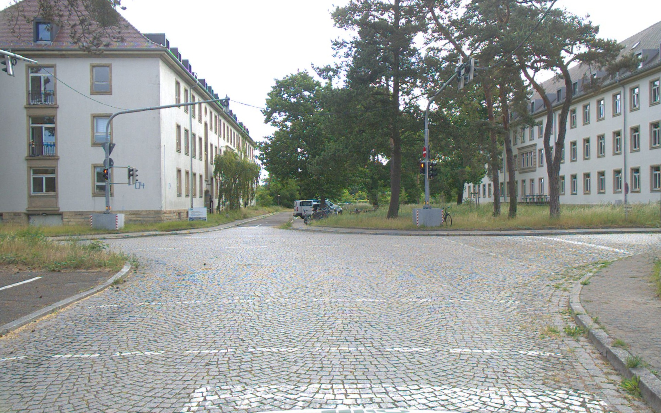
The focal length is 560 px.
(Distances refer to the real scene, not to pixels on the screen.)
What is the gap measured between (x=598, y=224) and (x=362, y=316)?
24700mm

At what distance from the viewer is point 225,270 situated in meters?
12.8

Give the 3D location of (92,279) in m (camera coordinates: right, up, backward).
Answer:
(-4.94, -1.47, -11.25)

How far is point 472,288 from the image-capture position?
9.98 m

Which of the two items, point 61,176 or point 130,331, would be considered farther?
point 61,176

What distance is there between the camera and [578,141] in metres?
60.7

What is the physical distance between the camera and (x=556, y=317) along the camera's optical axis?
7.64 metres

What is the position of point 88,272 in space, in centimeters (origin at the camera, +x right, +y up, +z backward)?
(-532, -143, -1194)

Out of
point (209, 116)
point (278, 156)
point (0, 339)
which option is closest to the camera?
point (0, 339)

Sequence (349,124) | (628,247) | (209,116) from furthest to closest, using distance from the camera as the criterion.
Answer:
(209,116) → (349,124) → (628,247)

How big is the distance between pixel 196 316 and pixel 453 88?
956 inches

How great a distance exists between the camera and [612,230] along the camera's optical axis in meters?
26.3

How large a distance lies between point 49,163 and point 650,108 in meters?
48.5

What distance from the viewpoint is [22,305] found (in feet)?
28.5

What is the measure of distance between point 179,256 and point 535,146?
6406 cm

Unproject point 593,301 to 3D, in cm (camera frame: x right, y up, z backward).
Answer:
(387, -141, -836)

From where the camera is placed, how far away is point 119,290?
10362mm

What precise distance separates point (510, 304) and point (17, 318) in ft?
23.5

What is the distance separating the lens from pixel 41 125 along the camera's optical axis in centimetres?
4227

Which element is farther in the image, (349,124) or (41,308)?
(349,124)

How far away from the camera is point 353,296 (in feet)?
29.4

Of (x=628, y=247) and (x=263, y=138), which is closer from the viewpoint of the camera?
(x=628, y=247)

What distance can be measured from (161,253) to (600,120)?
50874 millimetres
